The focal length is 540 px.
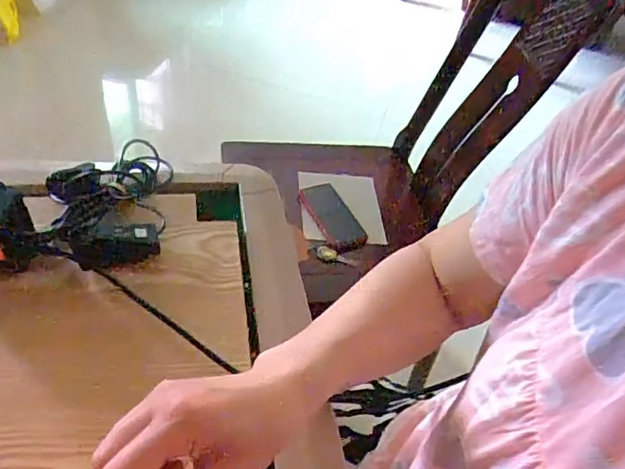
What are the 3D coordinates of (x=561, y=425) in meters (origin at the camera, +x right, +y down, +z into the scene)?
(0.133, 0.102, 0.297)

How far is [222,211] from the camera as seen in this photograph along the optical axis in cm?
58.7

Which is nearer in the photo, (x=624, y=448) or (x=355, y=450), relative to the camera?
(x=624, y=448)

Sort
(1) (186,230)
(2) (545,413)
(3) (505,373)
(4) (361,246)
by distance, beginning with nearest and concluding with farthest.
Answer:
(2) (545,413) < (3) (505,373) < (1) (186,230) < (4) (361,246)

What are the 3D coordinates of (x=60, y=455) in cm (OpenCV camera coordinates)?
(-19.3, 16.9, 39.9)

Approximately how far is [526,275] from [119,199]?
14.80 inches

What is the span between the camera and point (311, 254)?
100.6 centimetres

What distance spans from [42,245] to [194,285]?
14.3cm

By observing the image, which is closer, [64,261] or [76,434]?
[76,434]

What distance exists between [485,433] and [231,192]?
0.372 metres

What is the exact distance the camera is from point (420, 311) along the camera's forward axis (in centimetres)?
41.7

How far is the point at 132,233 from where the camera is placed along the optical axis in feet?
1.658

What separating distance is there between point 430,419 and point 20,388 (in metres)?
0.352

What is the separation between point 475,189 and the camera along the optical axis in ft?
3.397

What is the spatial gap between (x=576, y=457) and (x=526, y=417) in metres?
0.032

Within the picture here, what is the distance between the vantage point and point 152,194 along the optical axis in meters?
0.561

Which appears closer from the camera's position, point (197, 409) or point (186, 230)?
point (197, 409)

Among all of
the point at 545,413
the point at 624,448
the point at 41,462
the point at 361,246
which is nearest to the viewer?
the point at 624,448

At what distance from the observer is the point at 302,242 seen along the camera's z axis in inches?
40.03

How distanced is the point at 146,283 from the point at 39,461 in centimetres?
17.4

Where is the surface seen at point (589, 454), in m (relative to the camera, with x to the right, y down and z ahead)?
(0.140, 0.112, 0.283)

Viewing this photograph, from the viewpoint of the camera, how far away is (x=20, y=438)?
0.400 metres

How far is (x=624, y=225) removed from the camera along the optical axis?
28.6cm
